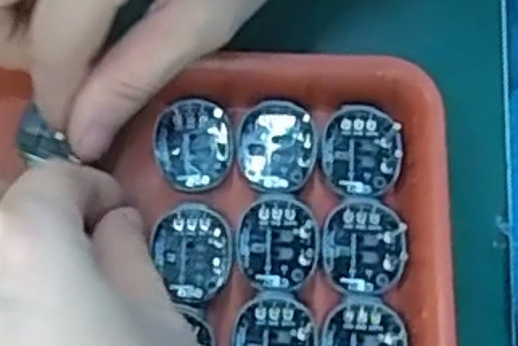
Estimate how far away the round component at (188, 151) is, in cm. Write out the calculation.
Edge pixels: (192, 98), (192, 194)
Physical size ≈ 3.0 cm
Size in the image = 194 - 98 = 96 px
Focal length ≈ 890 px
Depth = focal length · physical size / size in the image = 890 · 3.0 / 96 = 27.8 cm
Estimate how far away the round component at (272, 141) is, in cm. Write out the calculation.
Edge pixels: (276, 100), (276, 193)
Physical size ≈ 2.9 cm
Size in the image = 193 - 100 = 93 px
Depth = focal length · physical size / size in the image = 890 · 2.9 / 93 = 27.8 cm
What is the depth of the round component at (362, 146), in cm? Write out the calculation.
Edge pixels: (361, 104), (361, 197)
Physical size ≈ 2.9 cm
Size in the image = 197 - 104 = 93 px
Depth = focal length · physical size / size in the image = 890 · 2.9 / 93 = 27.8 cm
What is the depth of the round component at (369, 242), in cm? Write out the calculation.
Edge pixels: (363, 198), (363, 295)
Physical size ≈ 3.0 cm
Size in the image = 295 - 198 = 97 px
Depth = focal length · physical size / size in the image = 890 · 3.0 / 97 = 27.5 cm
